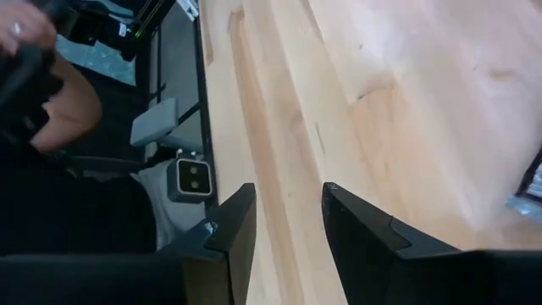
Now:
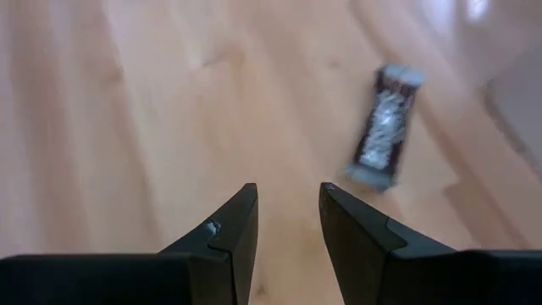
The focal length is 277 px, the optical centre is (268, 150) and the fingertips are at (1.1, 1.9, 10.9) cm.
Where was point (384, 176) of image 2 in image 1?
out of view
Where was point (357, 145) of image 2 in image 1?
[524, 174]
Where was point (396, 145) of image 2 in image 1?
out of view
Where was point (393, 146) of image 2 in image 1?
out of view
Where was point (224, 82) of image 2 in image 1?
[376, 112]
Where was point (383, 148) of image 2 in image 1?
out of view
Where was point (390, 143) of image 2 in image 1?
out of view
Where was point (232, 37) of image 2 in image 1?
[381, 73]
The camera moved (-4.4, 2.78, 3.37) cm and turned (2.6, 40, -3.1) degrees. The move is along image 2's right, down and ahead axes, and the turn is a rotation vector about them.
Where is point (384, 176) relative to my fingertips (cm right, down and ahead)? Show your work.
Match in image 1: out of view, so can't triangulate
Depth by eye ≈ 15.7 cm
Right of the camera = (x - centre x) * depth / focal length = (384 - 268) * 15.7 / 277 = 6.6 cm
Down from the camera = (y - centre y) * depth / focal length = (176 - 150) * 15.7 / 277 = 1.5 cm
From the fingertips = (right, down, depth) - fingertips = (6.6, 1.5, 15.7) - (1.1, 1.9, 10.9) = (5.5, -0.4, 4.8) cm
Between the fingers? no
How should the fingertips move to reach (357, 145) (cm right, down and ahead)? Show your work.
Match in image 1: (524, 174)
Lens distortion: small
Corrected for the turn = (524, 174) rotated by (-2.6, -40, 3.1) degrees = (280, 185)
Parallax in x = 280 - 357 = -77 px
Pixels from centre = 280 - 268 = 12 px
Depth = (focal length * move right - pixels from centre * move ahead) / parallax = (277 * (-4.4) - 12 * 3.37) / (-77) = (-1218.8 - 40.44) / (-77) = -1259.24 / (-77) = 16.4 cm
Right of the camera = (x - centre x) * depth / focal length = (357 - 268) * 16.4 / 277 = 5.3 cm
Down from the camera = (y - centre y) * depth / focal length = (145 - 150) * 16.4 / 277 = -0.3 cm
From the fingertips = (right, down, depth) - fingertips = (5.3, -0.3, 16.4) - (1.1, 1.9, 10.9) = (4.2, -2.2, 5.5) cm
Between the fingers? no
